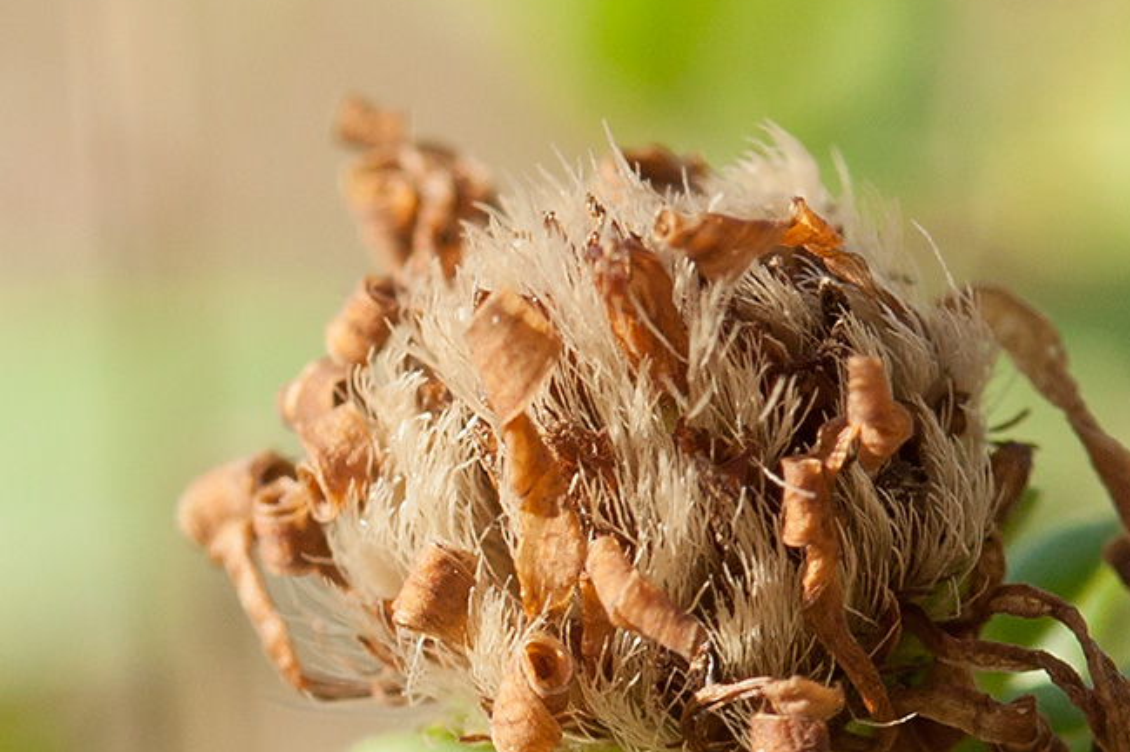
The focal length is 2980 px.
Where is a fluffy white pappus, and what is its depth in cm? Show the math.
Pixel: (657, 453)
Edge pixels: (296, 604), (970, 312)
Span in pixels = sqrt((970 - 296)**2 + (604 - 312)**2) = 735 px
Physical span ~ 1.2 cm
Depth = focal length * physical span / span in pixels = 2980 * 1.2 / 735 = 4.9 cm
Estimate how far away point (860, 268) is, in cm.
4.8
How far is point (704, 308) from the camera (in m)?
0.047
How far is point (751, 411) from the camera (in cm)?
4.7
